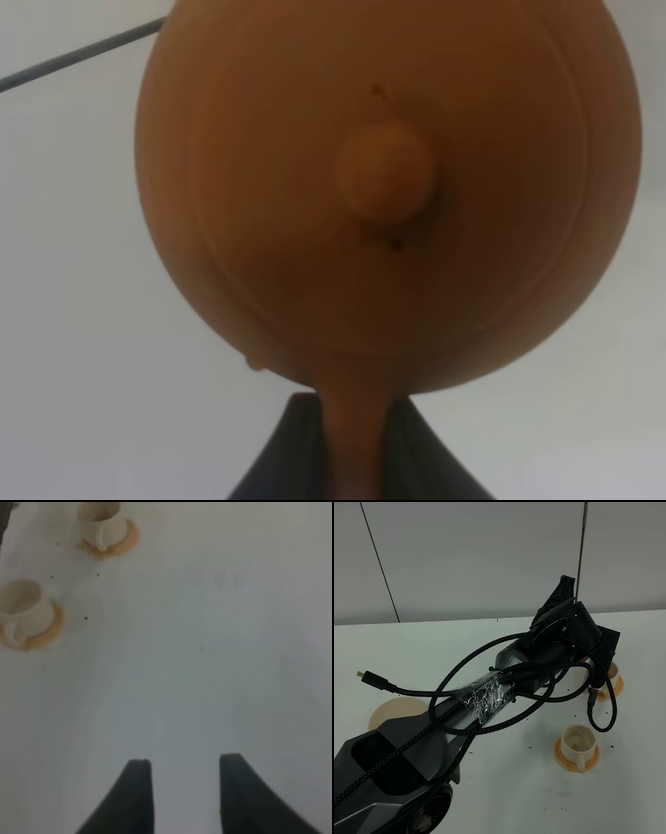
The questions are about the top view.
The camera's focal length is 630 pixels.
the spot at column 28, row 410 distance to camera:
0.288 metres
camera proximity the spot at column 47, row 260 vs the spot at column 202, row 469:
The spot at column 47, row 260
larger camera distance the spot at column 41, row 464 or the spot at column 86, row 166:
The spot at column 41, row 464
